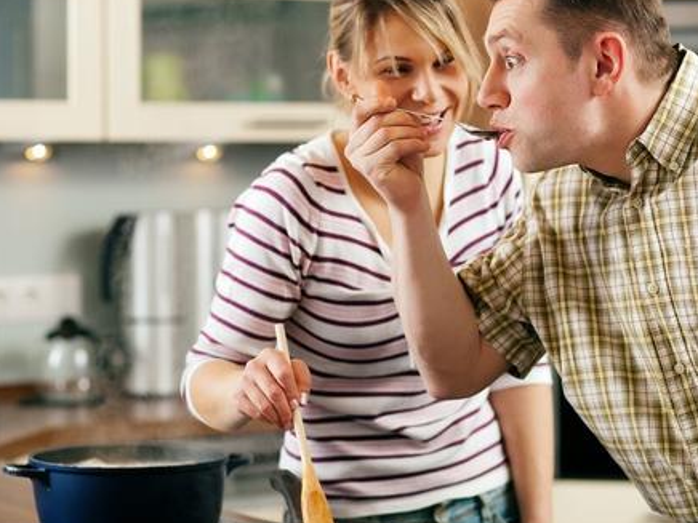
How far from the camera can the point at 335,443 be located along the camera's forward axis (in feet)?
7.34

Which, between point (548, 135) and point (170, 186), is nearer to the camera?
point (548, 135)

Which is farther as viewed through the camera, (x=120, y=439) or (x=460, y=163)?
(x=120, y=439)

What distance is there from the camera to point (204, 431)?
350 centimetres

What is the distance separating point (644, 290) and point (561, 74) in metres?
0.26

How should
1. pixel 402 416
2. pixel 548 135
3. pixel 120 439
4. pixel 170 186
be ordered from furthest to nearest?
pixel 170 186
pixel 120 439
pixel 402 416
pixel 548 135

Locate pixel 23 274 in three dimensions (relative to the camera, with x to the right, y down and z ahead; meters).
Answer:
(-0.72, 0.03, 3.87)

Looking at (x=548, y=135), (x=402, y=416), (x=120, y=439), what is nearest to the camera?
(x=548, y=135)

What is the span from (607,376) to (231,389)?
0.44 m

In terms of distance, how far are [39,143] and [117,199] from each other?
0.31 m

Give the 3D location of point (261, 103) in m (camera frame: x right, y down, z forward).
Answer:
(-0.19, -0.34, 3.73)

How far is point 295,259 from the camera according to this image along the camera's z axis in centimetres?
217

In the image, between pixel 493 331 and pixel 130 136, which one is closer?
pixel 493 331

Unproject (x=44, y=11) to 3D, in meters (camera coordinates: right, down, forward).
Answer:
(-0.62, -0.50, 3.52)

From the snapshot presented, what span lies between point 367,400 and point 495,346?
211 mm

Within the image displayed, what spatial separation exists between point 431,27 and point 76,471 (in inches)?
27.1

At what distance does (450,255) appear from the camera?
2.25 metres

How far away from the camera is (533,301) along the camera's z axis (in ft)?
6.78

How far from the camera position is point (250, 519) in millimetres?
2262

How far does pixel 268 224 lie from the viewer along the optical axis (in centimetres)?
217

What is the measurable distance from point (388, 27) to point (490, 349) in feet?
1.36

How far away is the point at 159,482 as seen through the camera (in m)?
1.93

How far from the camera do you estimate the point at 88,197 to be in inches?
155
